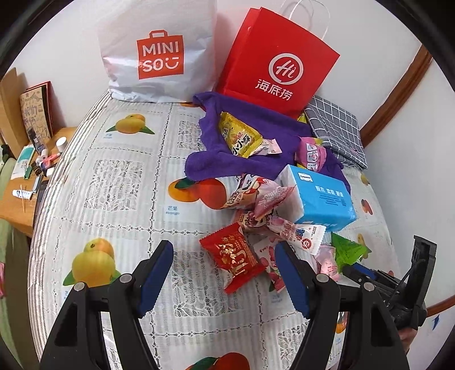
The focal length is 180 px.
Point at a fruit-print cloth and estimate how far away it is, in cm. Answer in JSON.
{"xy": [113, 185], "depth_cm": 20.0}
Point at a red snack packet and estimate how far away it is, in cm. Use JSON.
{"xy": [233, 259], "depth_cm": 18.6}
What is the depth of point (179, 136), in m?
0.286
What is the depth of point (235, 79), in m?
0.331
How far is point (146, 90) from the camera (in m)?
0.290
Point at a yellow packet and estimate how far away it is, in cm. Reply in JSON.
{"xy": [239, 136], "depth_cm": 27.2}
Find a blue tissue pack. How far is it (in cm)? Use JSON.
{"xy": [321, 196], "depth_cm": 23.6}
